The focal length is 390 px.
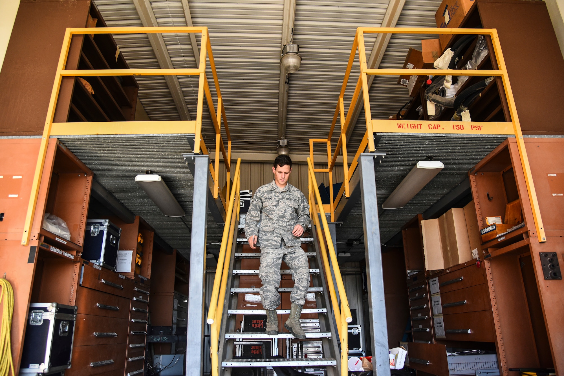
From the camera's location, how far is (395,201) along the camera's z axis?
17.1 feet

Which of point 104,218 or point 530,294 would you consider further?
point 104,218

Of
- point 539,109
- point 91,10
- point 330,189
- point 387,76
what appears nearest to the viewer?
point 539,109

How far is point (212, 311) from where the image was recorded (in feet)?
8.79

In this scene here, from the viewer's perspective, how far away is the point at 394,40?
20.8 ft

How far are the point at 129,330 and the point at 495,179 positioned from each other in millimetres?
5091

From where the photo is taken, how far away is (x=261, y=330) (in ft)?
16.1

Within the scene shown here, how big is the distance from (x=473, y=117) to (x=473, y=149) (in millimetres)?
838

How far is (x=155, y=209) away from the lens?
5586 millimetres

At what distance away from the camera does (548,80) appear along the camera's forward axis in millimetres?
3820

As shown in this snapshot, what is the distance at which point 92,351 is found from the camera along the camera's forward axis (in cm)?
423

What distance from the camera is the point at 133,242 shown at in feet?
18.8

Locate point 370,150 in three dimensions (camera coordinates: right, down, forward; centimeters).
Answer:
(79, -33, 347)

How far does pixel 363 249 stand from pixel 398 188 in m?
3.98

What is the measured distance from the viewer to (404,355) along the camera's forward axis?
12.9 feet

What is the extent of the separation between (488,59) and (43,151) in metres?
4.41

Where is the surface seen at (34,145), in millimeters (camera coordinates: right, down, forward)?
(-2242, -386, 3514)

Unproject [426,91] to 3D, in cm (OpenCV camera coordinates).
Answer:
(180, -120, 484)

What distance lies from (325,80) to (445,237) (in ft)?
12.2

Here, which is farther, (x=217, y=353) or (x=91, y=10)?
(x=91, y=10)

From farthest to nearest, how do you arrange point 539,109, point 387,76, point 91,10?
point 387,76
point 91,10
point 539,109

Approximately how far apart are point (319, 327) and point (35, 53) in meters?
4.24

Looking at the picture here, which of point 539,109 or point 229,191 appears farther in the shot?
point 229,191
